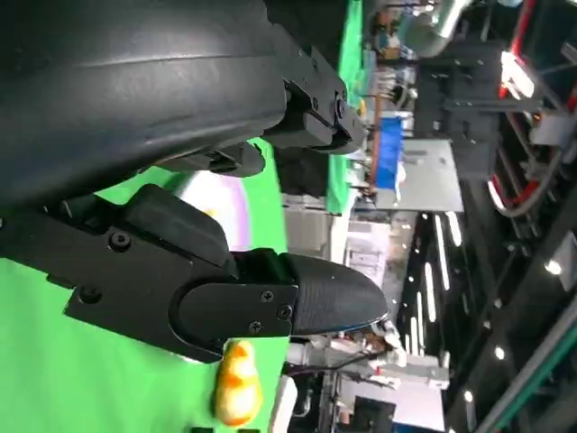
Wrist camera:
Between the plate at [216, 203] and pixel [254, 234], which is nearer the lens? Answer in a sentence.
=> It's the plate at [216, 203].
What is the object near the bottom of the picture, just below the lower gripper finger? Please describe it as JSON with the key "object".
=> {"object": "yellow and orange pear-shaped item"}
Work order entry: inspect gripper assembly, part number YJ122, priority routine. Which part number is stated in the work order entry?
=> The part number stated is YJ122.
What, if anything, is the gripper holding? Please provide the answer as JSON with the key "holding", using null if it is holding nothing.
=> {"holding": null}
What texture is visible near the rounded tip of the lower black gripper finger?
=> Fine parallel ridges
